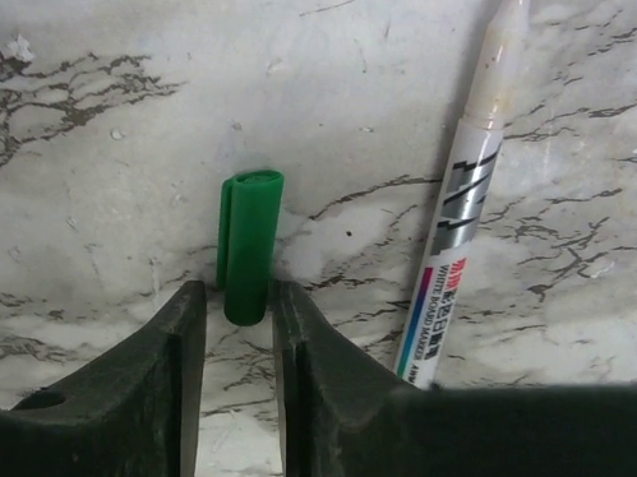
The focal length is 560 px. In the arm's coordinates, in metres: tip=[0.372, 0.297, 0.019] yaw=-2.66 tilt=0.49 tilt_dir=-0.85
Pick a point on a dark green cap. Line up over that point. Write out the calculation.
Dark green cap: pixel (249, 234)
Spot straight below the gripper: (241, 292)
Error right in the image ≈ 0.003 m
Error up in the image ≈ 0.020 m
Image right, in the arm's axes = (cos(yaw), sin(yaw)) = (cos(-2.66), sin(-2.66)) = (-0.886, -0.463)
Image up, in the arm's axes = (-sin(yaw), cos(yaw)) = (0.463, -0.886)
Move = error right × image right + error up × image up = 0.003 × (-0.886, -0.463) + 0.020 × (0.463, -0.886) = (0.007, -0.019) m
Goal = tip + move = (0.372, 0.297) + (0.007, -0.019) = (0.379, 0.278) m
Distance to move = √(0.007² + (-0.019)²) = 0.02025 m
Lined up before the move (within 0.02 m)? 0.02025 ≥ 0.02, so no
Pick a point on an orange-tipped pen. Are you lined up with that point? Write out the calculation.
Orange-tipped pen: pixel (469, 170)
Spot straight below the gripper: (241, 292)
Error right in the image ≈ 0.053 m
Error up in the image ≈ 0.039 m
Image right, in the arm's axes = (cos(yaw), sin(yaw)) = (cos(-2.66), sin(-2.66)) = (-0.886, -0.463)
Image up, in the arm's axes = (-sin(yaw), cos(yaw)) = (0.463, -0.886)
Move = error right × image right + error up × image up = 0.053 × (-0.886, -0.463) + 0.039 × (0.463, -0.886) = (-0.029, -0.059) m
Goal = tip + move = (0.372, 0.297) + (-0.029, -0.059) = (0.343, 0.238) m
Distance to move = √((-0.029)² + (-0.059)²) = 0.066 m
Lined up (within 0.02 m)? 0.066 ≥ 0.02, so no
